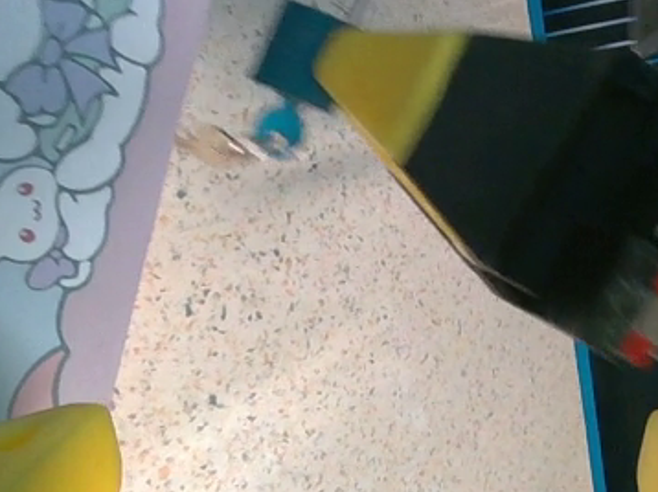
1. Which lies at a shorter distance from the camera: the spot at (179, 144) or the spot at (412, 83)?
spot at (412, 83)
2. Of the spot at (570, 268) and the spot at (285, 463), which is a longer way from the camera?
spot at (285, 463)
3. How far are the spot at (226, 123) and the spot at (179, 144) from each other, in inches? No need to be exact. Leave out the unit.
1
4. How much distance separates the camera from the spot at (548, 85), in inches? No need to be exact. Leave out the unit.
6
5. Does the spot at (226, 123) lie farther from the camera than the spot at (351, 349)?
nope
